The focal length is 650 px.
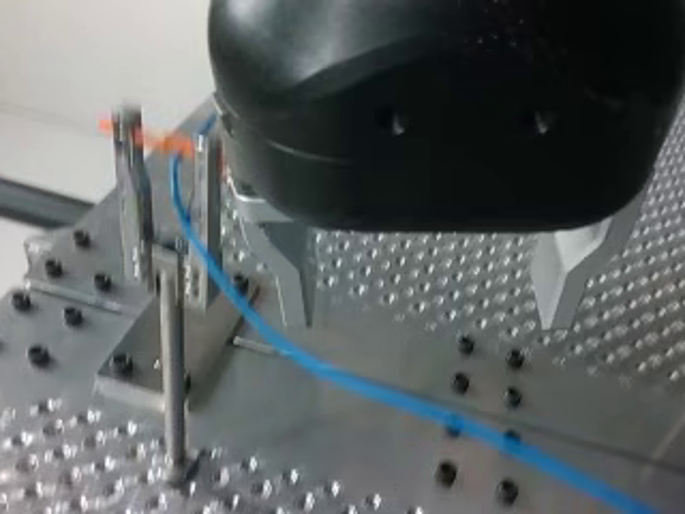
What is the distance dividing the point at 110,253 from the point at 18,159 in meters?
1.486

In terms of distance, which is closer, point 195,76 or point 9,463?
point 9,463

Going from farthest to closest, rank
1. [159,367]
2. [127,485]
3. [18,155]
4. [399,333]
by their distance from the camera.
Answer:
[18,155] > [399,333] > [159,367] > [127,485]

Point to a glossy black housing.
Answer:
(452, 106)

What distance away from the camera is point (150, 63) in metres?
1.674

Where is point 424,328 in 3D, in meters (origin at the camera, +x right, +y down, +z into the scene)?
(0.050, 0.044, 0.394)

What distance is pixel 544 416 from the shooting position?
353 millimetres

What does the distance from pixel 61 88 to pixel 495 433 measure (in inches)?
68.92

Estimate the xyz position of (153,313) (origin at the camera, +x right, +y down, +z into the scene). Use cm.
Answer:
(-10.5, 3.2, 36.6)

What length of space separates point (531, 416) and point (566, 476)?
38 millimetres

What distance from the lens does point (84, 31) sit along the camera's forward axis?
1.664m

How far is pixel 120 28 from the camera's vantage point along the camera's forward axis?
1.636 m

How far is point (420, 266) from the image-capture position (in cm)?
44.0

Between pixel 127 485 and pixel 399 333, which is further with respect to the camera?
pixel 399 333

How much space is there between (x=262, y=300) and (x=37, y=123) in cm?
170.8

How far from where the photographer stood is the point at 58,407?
318 millimetres

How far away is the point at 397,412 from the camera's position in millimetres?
341

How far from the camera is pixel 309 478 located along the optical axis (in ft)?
1.001
